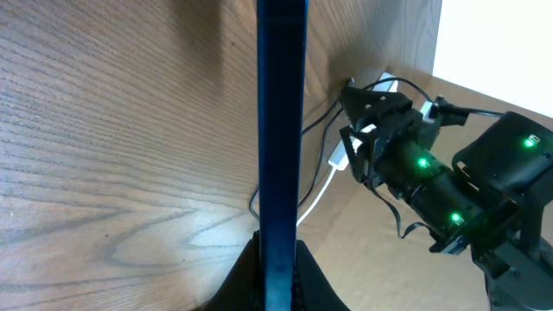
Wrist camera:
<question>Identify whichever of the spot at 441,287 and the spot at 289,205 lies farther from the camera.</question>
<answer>spot at 441,287</answer>
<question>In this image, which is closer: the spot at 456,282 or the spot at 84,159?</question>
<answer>spot at 84,159</answer>
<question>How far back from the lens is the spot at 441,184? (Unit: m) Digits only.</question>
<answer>0.260</answer>
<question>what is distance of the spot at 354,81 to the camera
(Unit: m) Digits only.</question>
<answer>0.459</answer>
